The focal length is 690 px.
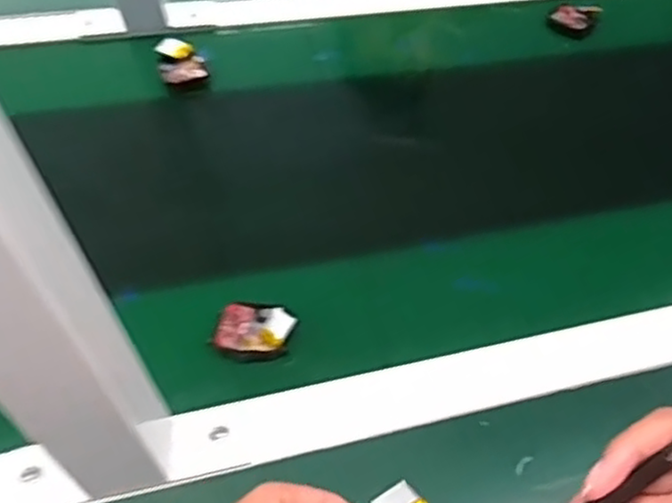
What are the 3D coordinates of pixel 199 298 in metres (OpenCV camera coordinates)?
(-0.080, 0.028, 0.470)

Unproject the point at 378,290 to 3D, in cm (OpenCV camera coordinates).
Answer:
(3.3, 2.5, 47.9)

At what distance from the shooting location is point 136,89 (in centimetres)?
70.5

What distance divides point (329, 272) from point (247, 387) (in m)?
0.090

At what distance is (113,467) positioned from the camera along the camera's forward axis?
380 mm

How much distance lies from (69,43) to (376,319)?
41.5cm

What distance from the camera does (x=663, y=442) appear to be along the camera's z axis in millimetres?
274

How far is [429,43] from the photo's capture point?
0.939 metres

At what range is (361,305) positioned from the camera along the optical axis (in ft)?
1.543

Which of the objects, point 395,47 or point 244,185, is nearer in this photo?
point 244,185

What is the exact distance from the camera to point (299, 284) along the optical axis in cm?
47.7

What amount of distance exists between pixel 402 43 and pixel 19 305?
2.533 ft

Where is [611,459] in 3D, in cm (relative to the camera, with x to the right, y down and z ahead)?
(11.5, 8.7, 27.5)

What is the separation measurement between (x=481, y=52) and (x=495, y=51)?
2.0 cm

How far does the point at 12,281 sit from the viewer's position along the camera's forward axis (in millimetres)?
267

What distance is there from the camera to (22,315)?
0.921 feet

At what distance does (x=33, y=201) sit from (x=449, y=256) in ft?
0.935

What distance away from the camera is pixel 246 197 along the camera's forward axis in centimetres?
74.0
